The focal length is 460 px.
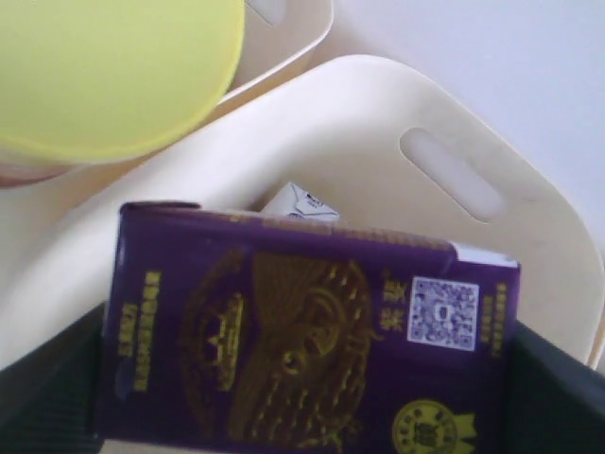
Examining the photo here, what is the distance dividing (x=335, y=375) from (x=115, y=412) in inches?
1.53

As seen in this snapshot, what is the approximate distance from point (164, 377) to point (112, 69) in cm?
5.6

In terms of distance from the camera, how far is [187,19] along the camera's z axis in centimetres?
9.4

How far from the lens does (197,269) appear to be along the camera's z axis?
0.272ft

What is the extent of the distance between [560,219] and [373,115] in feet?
0.39

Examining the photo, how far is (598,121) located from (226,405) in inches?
9.20

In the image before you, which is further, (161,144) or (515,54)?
(515,54)

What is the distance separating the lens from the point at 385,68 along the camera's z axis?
264mm

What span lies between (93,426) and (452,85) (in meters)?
0.25

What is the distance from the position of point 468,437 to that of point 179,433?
0.05 meters

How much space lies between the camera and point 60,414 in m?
0.07

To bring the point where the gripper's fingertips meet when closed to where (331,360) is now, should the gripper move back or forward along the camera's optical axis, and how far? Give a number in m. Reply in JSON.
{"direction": "back", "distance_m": 0.039}

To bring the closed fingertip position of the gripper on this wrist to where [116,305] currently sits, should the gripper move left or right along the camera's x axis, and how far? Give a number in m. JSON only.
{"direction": "left", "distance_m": 0.032}

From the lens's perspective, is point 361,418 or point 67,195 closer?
point 361,418

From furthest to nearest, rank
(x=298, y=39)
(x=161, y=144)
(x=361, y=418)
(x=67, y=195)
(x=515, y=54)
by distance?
1. (x=298, y=39)
2. (x=515, y=54)
3. (x=67, y=195)
4. (x=161, y=144)
5. (x=361, y=418)

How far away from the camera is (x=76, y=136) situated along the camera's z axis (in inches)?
3.19

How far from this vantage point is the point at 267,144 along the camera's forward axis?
10.06 inches

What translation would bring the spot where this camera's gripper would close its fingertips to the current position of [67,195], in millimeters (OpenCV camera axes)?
(-90, -36, 62)

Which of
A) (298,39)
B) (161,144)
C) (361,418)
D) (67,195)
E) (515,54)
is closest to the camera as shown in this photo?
(361,418)

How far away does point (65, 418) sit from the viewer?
7.6 centimetres

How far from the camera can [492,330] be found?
8.4cm

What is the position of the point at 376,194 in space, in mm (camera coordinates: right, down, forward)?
(53, -9, 326)

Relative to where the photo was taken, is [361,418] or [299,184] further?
[299,184]

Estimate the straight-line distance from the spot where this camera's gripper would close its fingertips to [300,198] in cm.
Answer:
19.0

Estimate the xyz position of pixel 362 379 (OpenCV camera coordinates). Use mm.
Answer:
(11, 29, 80)

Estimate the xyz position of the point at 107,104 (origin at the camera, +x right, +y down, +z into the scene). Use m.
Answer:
(-0.035, -0.019, 0.085)

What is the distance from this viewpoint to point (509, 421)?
85 mm
